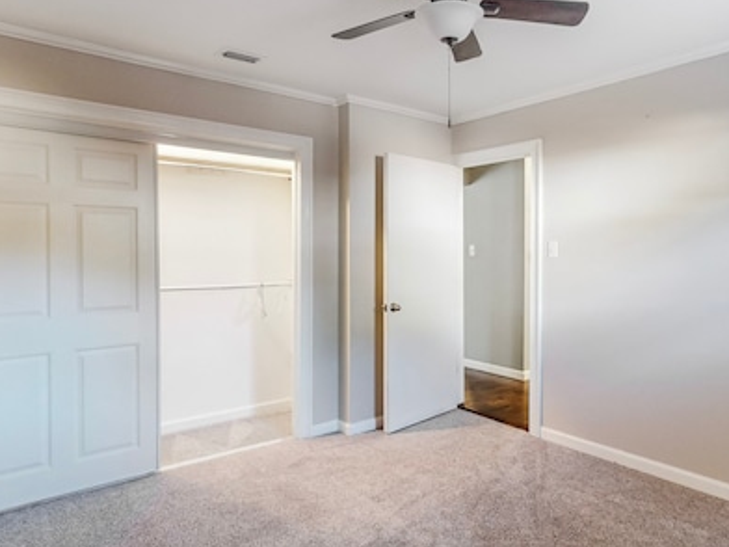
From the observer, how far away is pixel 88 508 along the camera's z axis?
8.95 ft

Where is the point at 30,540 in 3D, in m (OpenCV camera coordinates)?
(-1.52, 1.21, 2.43)

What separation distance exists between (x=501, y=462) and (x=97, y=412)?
2.41m

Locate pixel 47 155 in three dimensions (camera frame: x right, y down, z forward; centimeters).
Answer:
(-166, -62, 271)

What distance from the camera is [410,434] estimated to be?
3870 mm

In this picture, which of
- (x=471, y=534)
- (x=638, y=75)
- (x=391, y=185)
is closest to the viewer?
(x=471, y=534)

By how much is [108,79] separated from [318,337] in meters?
2.09

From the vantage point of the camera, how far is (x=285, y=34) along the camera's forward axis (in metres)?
2.66

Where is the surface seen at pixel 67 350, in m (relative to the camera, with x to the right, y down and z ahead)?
(-1.60, 0.41, 2.83)

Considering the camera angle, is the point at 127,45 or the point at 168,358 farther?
the point at 168,358

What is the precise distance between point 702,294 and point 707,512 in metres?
1.11

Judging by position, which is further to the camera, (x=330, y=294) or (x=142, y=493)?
(x=330, y=294)

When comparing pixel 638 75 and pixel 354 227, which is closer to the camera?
pixel 638 75

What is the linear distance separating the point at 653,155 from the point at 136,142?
3.02 metres

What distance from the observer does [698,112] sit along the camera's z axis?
2986 mm

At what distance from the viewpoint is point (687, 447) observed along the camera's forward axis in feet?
10.2

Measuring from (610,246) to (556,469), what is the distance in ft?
4.61

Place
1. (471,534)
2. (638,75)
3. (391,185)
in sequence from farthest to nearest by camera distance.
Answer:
(391,185) > (638,75) > (471,534)

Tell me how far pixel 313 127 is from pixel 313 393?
187cm

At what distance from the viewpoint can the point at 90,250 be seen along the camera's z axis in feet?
9.41

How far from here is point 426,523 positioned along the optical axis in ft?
8.67

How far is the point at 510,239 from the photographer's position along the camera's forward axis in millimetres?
5591

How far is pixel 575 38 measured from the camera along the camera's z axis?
9.01 ft
